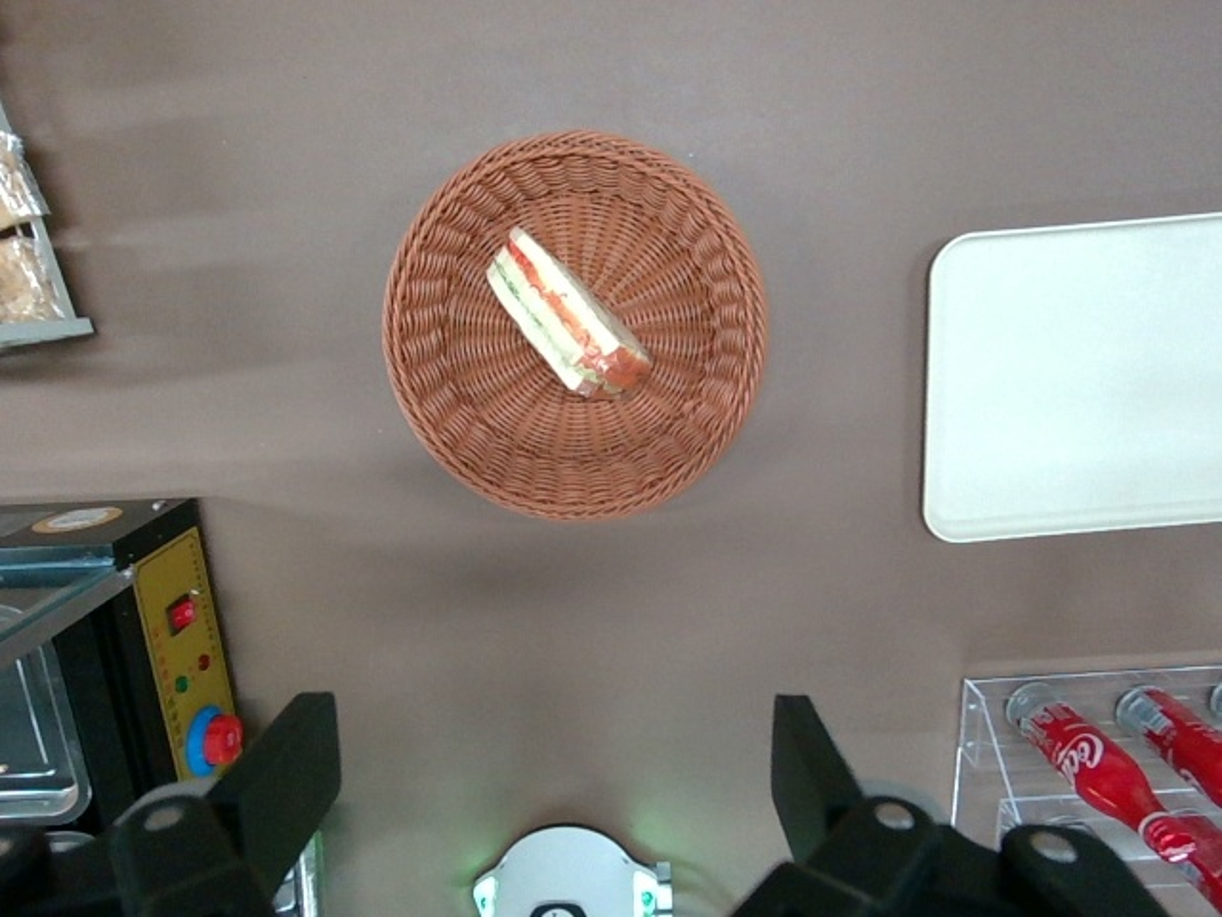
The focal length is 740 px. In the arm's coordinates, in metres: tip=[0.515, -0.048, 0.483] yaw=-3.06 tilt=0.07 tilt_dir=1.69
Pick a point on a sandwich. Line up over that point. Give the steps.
Sandwich: at (568, 316)
Going straight down, the gripper lands at: (596, 400)
Error right in the picture ~ -0.017 m
Error up in the picture ~ 0.073 m
Picture right, in the arm's axes = (cos(yaw), sin(yaw)) = (cos(-3.06), sin(-3.06)) = (-0.997, -0.082)
Picture up, in the arm's axes = (-sin(yaw), cos(yaw)) = (0.082, -0.997)
Move = error right * picture right + error up * picture up = -0.017 * (-0.997, -0.082) + 0.073 * (0.082, -0.997) = (0.023, -0.071) m
Target = tip + move = (0.515, -0.048) + (0.023, -0.071) = (0.538, -0.119) m
Length of the move = sqrt(0.023**2 + (-0.071)**2) = 0.075 m
Lined up before moving (within 0.02 m)? 0.075 >= 0.02, so no
